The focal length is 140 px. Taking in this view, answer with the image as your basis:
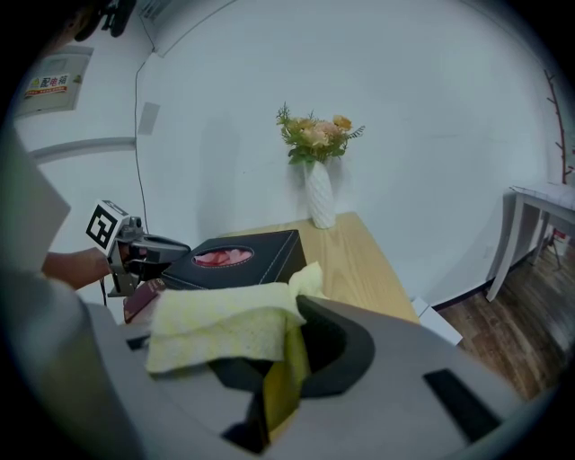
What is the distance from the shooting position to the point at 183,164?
0.53m

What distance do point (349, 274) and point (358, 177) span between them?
0.35 m

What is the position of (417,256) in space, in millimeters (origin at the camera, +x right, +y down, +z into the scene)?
(539, 119, 459)

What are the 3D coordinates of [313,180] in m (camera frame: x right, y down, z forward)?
(0.052, -0.126, 0.335)

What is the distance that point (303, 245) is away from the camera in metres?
0.34

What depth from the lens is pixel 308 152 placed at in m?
0.31

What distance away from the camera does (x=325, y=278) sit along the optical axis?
22.1cm

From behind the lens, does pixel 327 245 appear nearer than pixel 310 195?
Yes

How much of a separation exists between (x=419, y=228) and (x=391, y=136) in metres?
0.36

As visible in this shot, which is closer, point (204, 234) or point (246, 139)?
point (246, 139)

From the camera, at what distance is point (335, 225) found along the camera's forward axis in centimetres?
39.9

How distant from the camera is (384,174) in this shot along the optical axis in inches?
15.45

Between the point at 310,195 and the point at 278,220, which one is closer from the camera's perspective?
the point at 310,195

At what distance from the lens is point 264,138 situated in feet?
1.42

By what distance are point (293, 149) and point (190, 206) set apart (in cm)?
59.7

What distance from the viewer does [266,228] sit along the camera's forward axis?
0.53 m

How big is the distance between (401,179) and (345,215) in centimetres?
24.1
